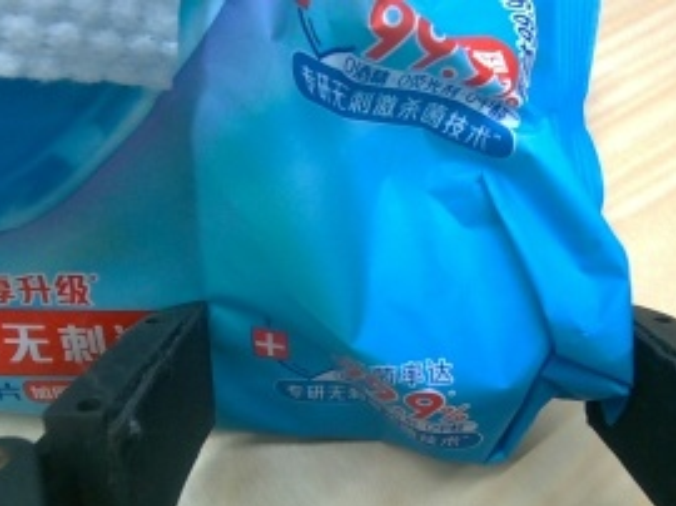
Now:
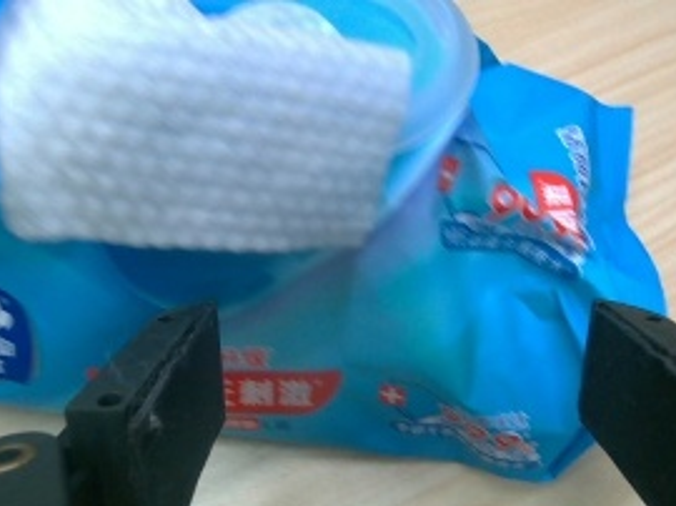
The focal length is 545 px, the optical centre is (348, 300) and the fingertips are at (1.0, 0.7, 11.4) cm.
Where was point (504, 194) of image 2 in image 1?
[390, 9]
